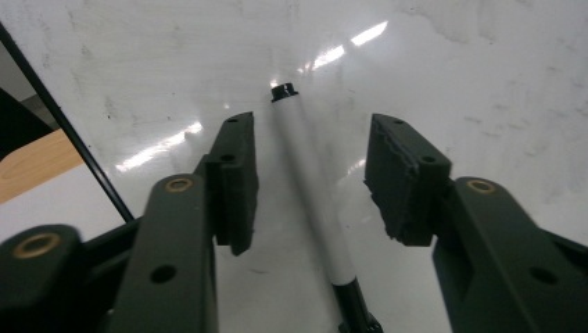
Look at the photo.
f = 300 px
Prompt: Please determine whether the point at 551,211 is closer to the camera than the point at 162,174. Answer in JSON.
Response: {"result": false}

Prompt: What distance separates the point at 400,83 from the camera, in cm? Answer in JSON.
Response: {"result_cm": 12.2}

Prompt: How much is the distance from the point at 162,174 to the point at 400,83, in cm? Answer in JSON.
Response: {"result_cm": 9.8}

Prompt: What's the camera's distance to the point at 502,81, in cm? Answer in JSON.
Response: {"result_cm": 13.1}

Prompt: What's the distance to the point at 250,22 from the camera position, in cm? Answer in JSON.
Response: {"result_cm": 11.0}

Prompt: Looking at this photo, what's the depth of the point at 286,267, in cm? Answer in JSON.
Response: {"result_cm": 11.7}

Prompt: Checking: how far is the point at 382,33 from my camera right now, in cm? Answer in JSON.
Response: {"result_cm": 12.0}

